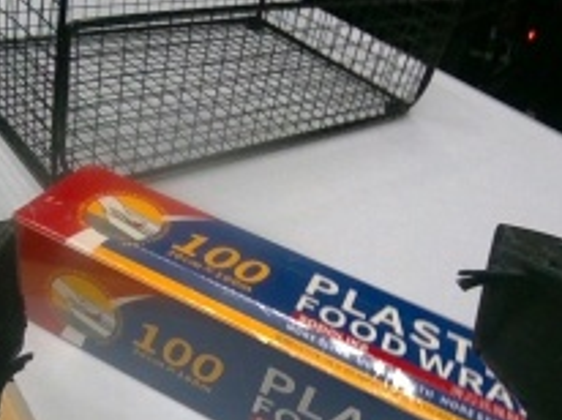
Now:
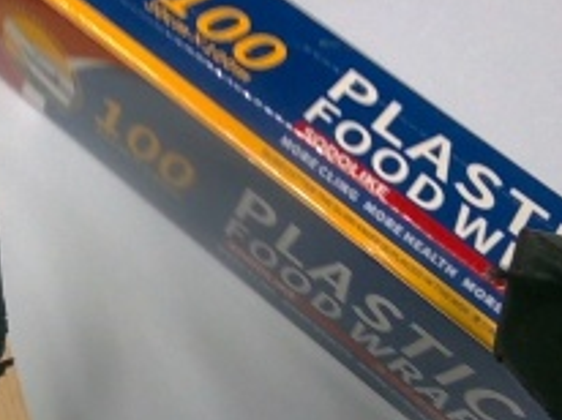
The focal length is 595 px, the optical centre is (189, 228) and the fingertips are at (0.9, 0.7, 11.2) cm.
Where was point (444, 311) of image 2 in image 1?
out of view
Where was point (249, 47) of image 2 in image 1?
[244, 269]
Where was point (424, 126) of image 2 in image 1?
[375, 302]
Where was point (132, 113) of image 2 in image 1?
[167, 330]
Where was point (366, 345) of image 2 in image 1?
out of view
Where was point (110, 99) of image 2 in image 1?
[147, 323]
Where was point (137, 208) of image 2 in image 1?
[172, 410]
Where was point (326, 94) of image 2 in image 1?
[304, 291]
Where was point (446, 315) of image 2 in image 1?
out of view
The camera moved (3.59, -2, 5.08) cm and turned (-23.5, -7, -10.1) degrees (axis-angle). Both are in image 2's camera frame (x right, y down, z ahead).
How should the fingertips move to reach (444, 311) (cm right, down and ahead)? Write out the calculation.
Match in image 1: out of view, so can't triangulate
Depth by eye ≈ 13.5 cm
Right of the camera = (x − centre x) × depth / focal length = (444 − 189) × 13.5 / 595 = 5.8 cm
Down from the camera = (y − centre y) × depth / focal length = (311 − 228) × 13.5 / 595 = 1.9 cm
Offset = (right, down, depth) − fingertips = (5.8, 1.9, 13.5) − (0.9, 0.7, 11.2) = (4.9, 1.2, 2.3) cm
Between the fingers? no
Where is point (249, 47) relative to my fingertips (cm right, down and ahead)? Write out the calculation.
Match in image 1: (244, 269)
Lens distortion: small
With the camera's turn undone = (244, 269) rotated by (23.5, 7, 10.1) degrees = (338, 33)
Shift in x = 338 − 249 = 89 px
Pixels from centre = 338 − 189 = 149 px
Depth = (focal length × move right − pixels from centre × move ahead) / shift = (595 × 3.59 − 149 × 5.08) / 89 = (2136.05 − 756.92) / 89 = 1379.13 / 89 = 15.5 cm
Right of the camera = (x − centre x) × depth / focal length = (249 − 189) × 15.5 / 595 = 1.6 cm
Down from the camera = (y − centre y) × depth / focal length = (47 − 228) × 15.5 / 595 = -4.7 cm
Offset = (right, down, depth) − fingertips = (1.6, -4.7, 15.5) − (0.9, 0.7, 11.2) = (0.7, -5.4, 4.3) cm
Between the fingers? no
